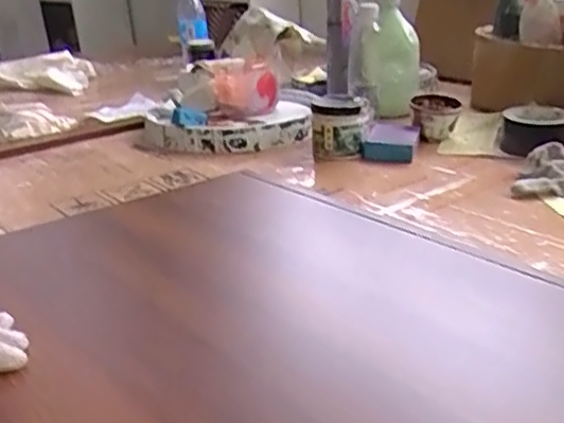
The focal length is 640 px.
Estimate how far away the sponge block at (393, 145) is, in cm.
97.4
